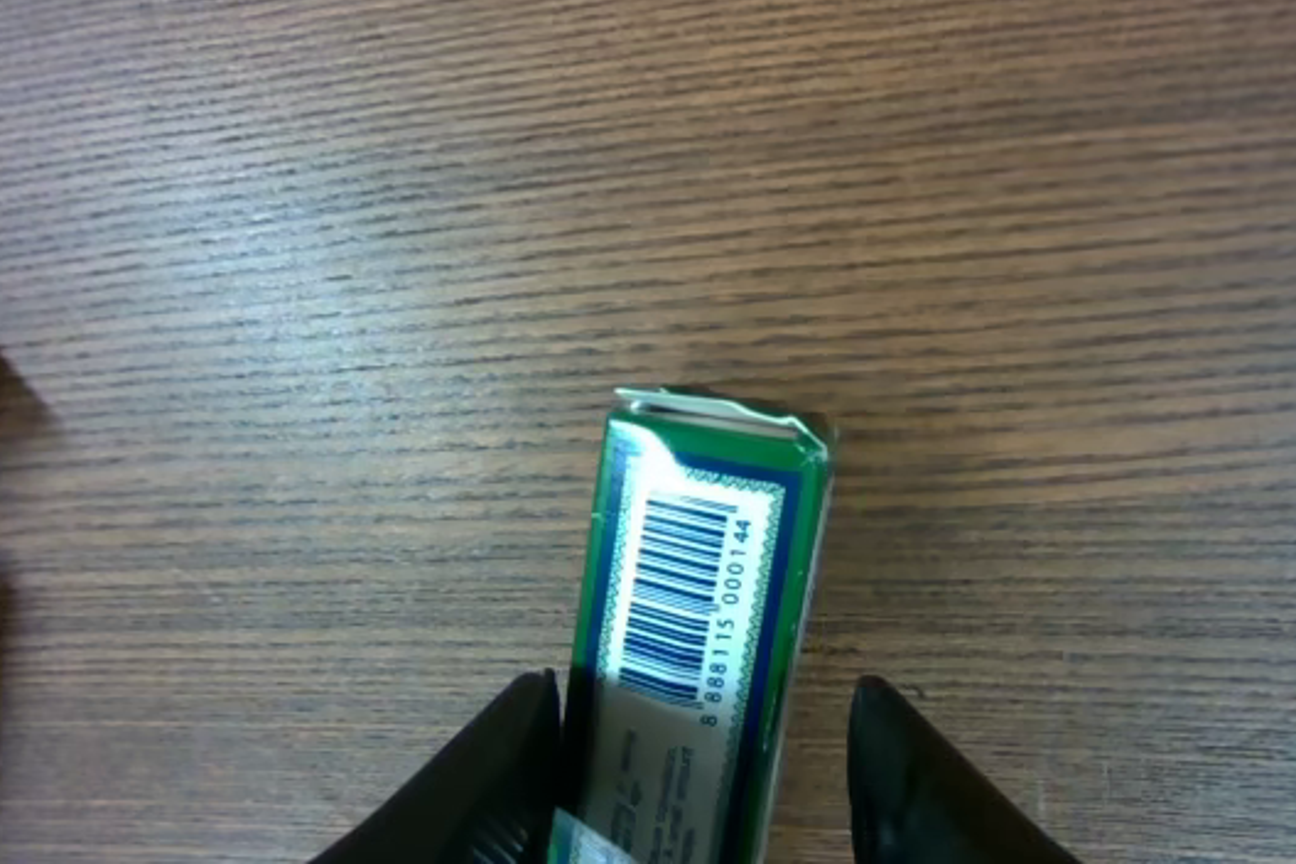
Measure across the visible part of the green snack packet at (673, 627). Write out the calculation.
Physical span ≈ 2.4 cm
Opposite edges: (580, 612), (798, 649)
Apparent span = sqrt((798 - 580)^2 + (649 - 612)^2) = 221 px
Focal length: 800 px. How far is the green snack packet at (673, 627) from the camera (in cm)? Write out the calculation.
Depth = focal length * physical span / apparent span = 800 * 2.4 / 221 = 8.7 cm
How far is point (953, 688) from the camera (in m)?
0.117
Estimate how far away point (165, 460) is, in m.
0.136
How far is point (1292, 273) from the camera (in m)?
0.107
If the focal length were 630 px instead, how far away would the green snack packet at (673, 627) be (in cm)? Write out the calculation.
Depth = focal length * physical span / apparent span = 630 * 2.4 / 221 = 6.8 cm
